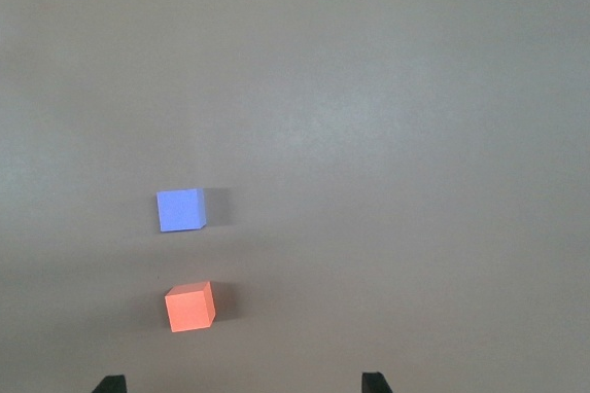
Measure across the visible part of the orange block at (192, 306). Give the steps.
True size ≈ 7.2 cm
Edges: (168, 310), (213, 303)
Size in pixels = √((213 - 168)² + (310 - 303)²) = 46 px
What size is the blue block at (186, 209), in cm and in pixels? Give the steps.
True size ≈ 6.7 cm
Edges: (159, 212), (204, 208)
Size in pixels = √((204 - 159)² + (212 - 208)²) = 45 px
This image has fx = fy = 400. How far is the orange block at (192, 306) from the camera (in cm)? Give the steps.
Depth = focal length · true size / size in pixels = 400 · 7.2 / 46 = 62.6 cm
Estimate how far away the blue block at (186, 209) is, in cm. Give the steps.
Depth = focal length · true size / size in pixels = 400 · 6.7 / 45 = 59.6 cm
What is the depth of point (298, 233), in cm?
66.4
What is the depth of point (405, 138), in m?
0.635
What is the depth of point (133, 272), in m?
0.680
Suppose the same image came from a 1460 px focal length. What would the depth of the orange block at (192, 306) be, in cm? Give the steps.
Depth = focal length · true size / size in pixels = 1460 · 7.2 / 46 = 228.5 cm
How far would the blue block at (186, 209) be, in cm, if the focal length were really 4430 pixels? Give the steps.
Depth = focal length · true size / size in pixels = 4430 · 6.7 / 45 = 659.6 cm
